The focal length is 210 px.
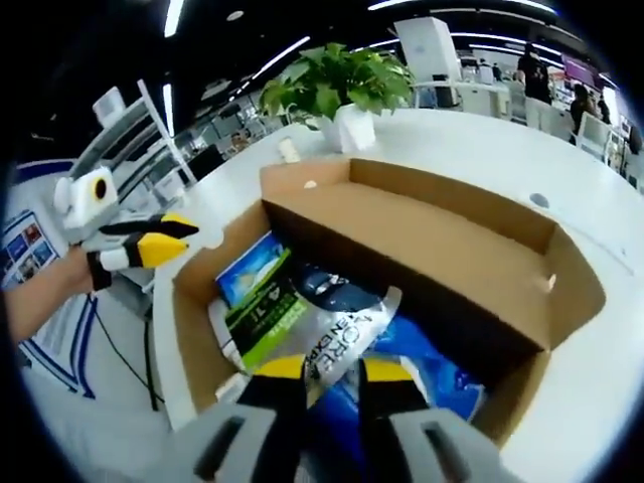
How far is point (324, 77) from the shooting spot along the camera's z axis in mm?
330

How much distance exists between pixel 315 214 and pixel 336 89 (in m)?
0.369

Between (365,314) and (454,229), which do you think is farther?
(454,229)

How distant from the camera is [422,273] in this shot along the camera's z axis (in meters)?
0.106

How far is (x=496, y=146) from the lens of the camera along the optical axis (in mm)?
340

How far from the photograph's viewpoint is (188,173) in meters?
1.497

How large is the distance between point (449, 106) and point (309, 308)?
14.520 ft

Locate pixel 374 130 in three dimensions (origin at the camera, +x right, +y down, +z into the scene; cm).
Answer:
(14.4, -42.9, 60.3)

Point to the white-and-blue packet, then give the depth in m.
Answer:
[342, 312], 0.133 m

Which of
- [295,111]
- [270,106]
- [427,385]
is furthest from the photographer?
[295,111]

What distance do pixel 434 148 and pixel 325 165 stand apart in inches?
11.51

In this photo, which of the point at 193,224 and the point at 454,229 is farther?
the point at 193,224

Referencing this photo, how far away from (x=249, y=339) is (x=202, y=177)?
2502 mm

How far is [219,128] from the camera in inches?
178.64

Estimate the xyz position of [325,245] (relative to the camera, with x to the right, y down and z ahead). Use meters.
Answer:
(-0.005, -0.011, 0.174)

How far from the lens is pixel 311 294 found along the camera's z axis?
0.156 meters

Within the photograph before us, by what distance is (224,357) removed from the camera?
17.8cm

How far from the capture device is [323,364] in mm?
109
